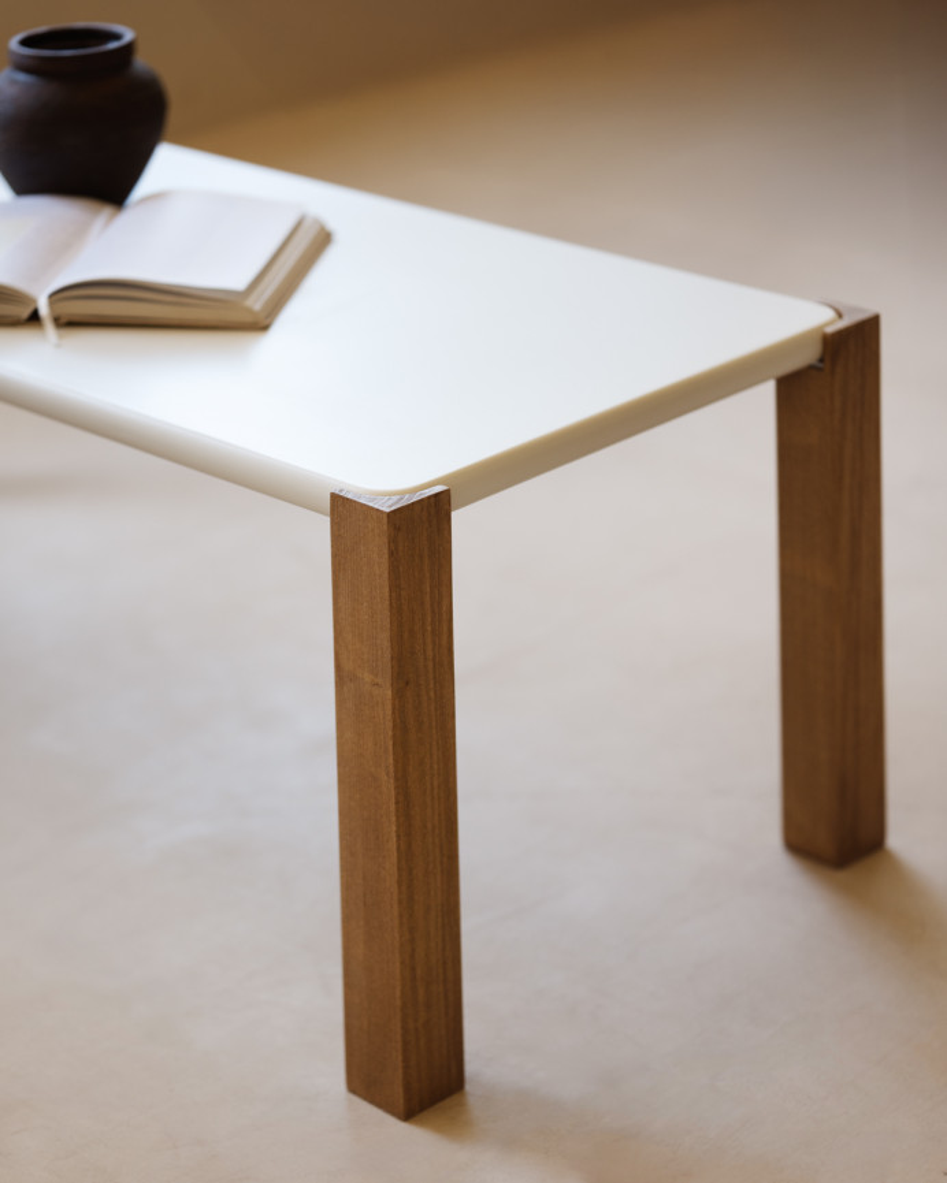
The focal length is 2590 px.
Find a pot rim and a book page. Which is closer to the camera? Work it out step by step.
Pot rim: at (73, 48), depth ≈ 207.5 cm
Book page: at (186, 242), depth ≈ 186.9 cm
Compare the depths: 186.9 < 207.5
Answer: book page
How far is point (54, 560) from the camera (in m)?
2.364
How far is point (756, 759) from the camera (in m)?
2.009
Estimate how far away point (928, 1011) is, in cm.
171.5
